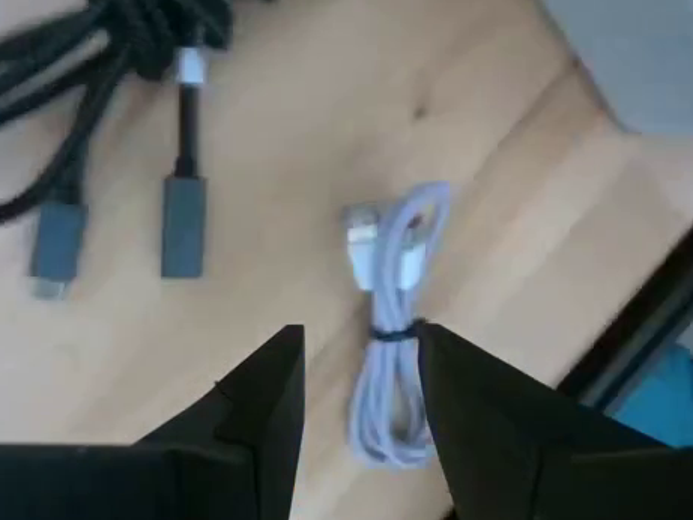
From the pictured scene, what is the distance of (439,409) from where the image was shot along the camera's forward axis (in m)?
0.09

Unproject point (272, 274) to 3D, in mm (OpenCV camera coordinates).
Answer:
(-27, 5, 178)

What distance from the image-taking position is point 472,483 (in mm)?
75

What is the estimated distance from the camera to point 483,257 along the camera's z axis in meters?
0.21

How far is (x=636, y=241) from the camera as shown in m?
0.23

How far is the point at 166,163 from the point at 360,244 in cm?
7.2

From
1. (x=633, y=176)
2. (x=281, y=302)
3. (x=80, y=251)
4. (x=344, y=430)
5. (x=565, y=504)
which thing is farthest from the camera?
(x=633, y=176)

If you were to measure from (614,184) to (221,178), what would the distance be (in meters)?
0.17

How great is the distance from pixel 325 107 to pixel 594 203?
12.9cm

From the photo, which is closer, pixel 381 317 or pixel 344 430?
pixel 381 317

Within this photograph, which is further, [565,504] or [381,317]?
[381,317]

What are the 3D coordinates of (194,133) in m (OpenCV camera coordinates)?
(-0.048, -0.040, 0.150)

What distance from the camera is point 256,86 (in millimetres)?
162

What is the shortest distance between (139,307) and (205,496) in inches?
5.28

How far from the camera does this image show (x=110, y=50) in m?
0.12

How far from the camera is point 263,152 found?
0.17 m

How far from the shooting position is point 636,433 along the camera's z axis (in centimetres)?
6.5
